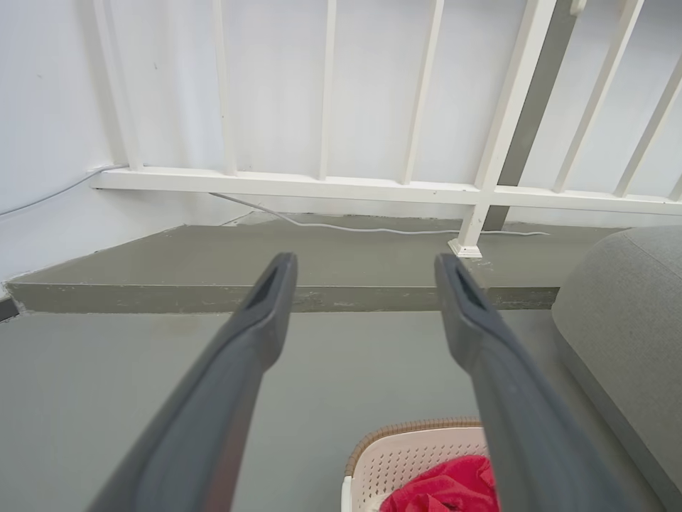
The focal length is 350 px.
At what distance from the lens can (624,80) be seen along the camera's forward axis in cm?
78.1

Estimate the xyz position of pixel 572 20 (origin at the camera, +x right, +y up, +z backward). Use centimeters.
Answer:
(54.5, 55.4, -76.0)

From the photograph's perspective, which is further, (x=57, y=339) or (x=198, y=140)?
(x=198, y=140)

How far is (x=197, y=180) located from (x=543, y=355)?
802mm

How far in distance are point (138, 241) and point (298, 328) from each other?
43.4cm

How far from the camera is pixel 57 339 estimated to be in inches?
26.11

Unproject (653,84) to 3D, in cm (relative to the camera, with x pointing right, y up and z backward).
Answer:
(77.3, 42.3, -79.0)

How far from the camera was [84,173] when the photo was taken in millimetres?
675

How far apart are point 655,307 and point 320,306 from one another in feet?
1.890

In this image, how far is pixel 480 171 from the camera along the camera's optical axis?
2.600ft

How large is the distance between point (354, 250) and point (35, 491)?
686mm

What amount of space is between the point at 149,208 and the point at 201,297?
265mm

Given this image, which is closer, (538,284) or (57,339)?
(57,339)

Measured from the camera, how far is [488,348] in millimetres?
75

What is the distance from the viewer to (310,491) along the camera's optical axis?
49.2cm

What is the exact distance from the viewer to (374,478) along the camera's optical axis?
0.437 meters

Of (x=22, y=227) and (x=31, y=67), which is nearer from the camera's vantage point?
(x=31, y=67)

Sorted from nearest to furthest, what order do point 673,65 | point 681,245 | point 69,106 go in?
1. point 681,245
2. point 69,106
3. point 673,65

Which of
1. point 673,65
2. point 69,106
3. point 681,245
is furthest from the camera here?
point 673,65

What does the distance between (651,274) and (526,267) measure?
38.8 centimetres

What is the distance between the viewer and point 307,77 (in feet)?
2.336

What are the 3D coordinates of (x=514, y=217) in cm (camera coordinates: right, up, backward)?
(54.4, 12.0, -106.7)

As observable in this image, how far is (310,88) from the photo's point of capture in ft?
2.385
